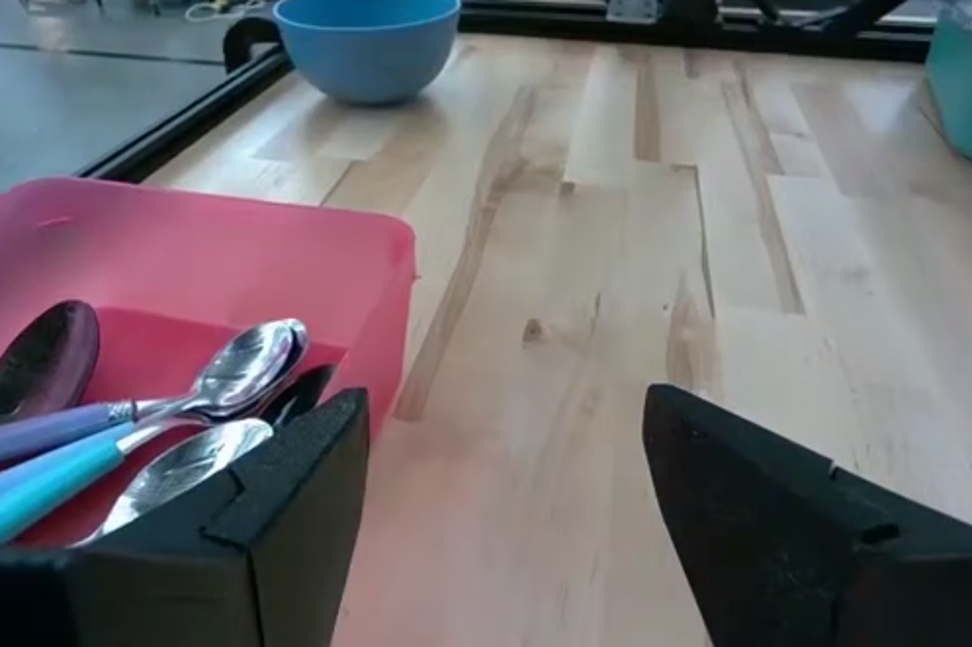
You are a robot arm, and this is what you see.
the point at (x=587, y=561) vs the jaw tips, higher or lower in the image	lower
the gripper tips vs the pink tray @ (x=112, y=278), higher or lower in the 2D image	lower
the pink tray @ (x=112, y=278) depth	30.4 centimeters
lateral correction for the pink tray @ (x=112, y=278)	left
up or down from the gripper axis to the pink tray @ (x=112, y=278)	down
